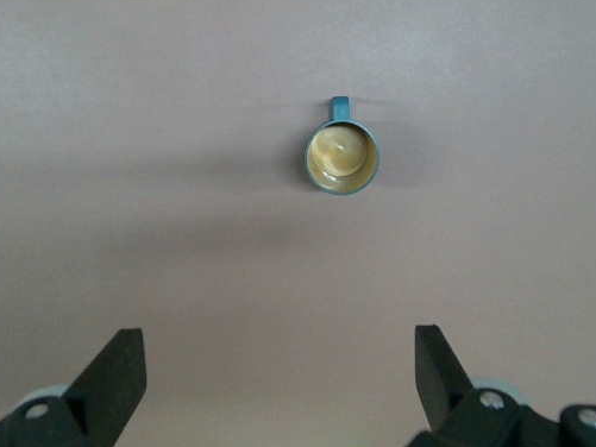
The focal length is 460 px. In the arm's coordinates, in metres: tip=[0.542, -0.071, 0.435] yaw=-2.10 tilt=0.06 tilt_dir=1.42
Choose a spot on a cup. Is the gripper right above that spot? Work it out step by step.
Cup: pixel (342, 157)
Where the gripper would land: (320, 166)
Error right in the picture ≈ 0.028 m
Error up in the picture ≈ 0.010 m
Picture right, in the arm's axes = (cos(yaw), sin(yaw)) = (cos(-2.10), sin(-2.10)) = (-0.505, -0.863)
Picture up, in the arm's axes = (-sin(yaw), cos(yaw)) = (0.863, -0.505)
Move = error right × picture right + error up × picture up = 0.028 × (-0.505, -0.863) + 0.010 × (0.863, -0.505) = (-0.006, -0.029) m
Target = tip + move = (0.542, -0.071) + (-0.006, -0.029) = (0.536, -0.100) m
Length of the move = √((-0.006)² + (-0.029)²) = 0.030 m
Lined up (within 0.02 m)? 0.030 ≥ 0.02, so no
